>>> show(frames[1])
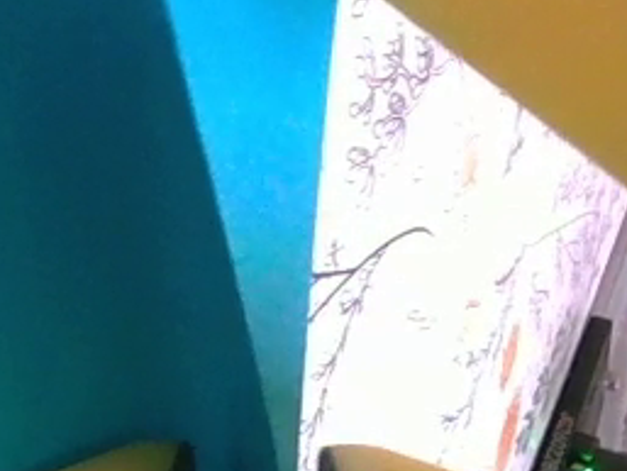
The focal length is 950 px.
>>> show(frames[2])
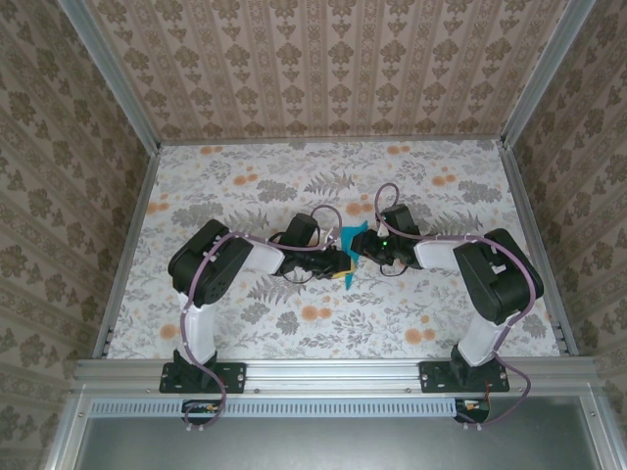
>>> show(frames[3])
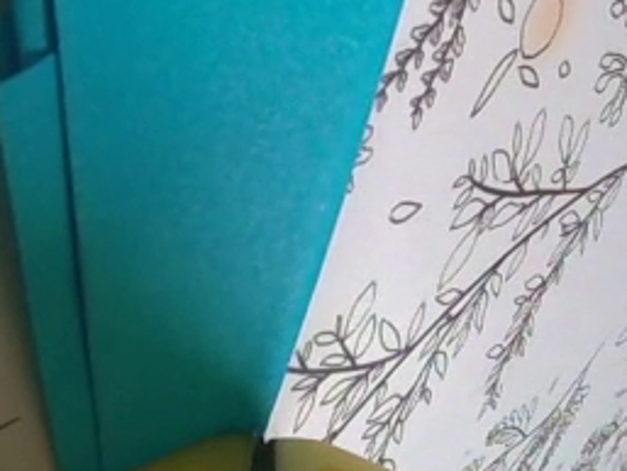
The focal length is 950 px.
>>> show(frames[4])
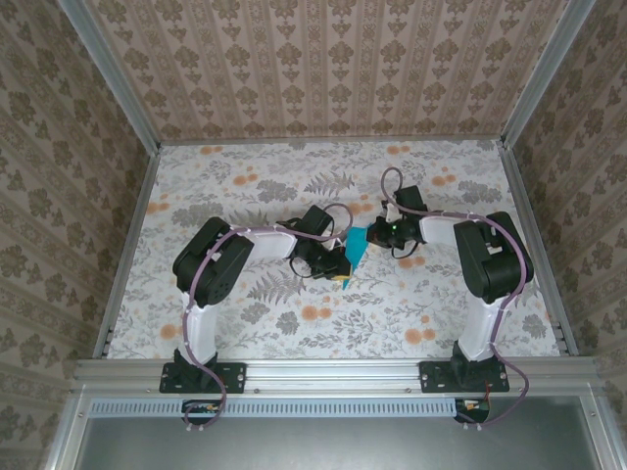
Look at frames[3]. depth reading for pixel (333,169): 8.2 centimeters
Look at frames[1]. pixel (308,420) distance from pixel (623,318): 49.0 centimeters
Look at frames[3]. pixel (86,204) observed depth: 6.3 centimeters
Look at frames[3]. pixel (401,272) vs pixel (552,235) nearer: pixel (401,272)
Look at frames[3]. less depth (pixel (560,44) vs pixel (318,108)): pixel (318,108)
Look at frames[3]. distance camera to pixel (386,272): 10.5 centimeters
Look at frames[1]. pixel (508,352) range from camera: 30.2 centimeters
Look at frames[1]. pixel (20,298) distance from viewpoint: 7.0 centimeters
